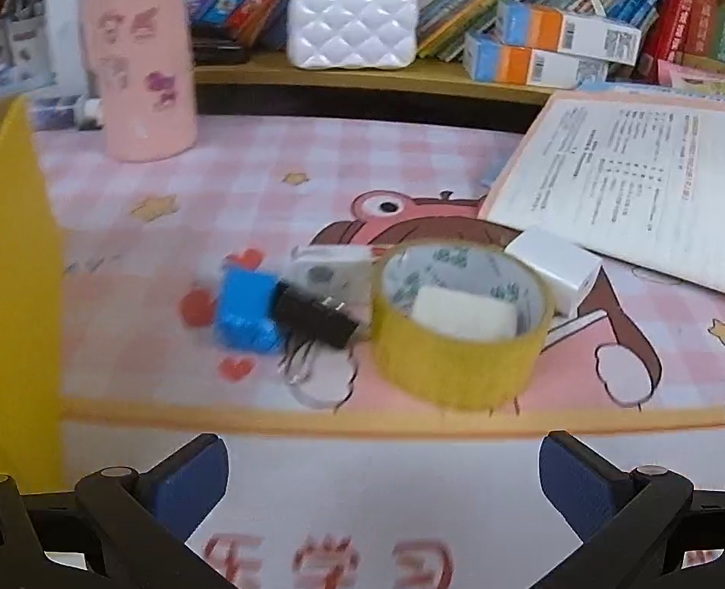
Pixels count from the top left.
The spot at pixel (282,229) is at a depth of 385 mm.
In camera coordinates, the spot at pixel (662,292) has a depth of 348 mm.
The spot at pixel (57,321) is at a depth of 293 mm.
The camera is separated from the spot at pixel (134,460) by 235 mm.
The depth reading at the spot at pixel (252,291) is 294 mm.
